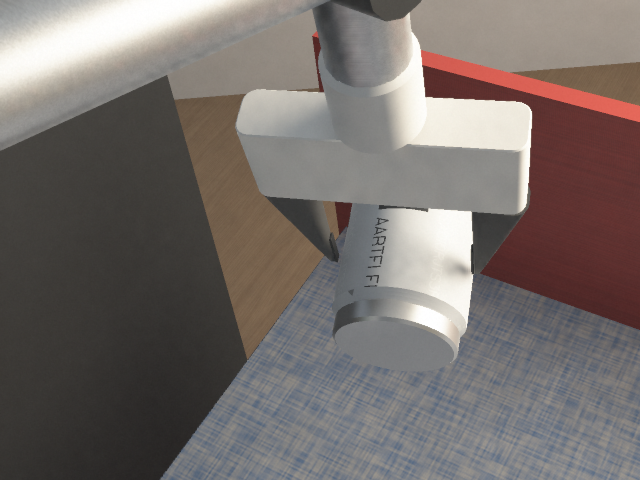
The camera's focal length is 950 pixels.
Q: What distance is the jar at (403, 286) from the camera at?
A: Close to 22.2 inches.
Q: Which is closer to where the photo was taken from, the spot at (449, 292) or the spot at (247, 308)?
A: Looks like the spot at (449, 292).
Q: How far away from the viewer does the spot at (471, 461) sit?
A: 35.4 inches, roughly.
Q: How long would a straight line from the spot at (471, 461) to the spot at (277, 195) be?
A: ~18.5 inches
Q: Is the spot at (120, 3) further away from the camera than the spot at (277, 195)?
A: no
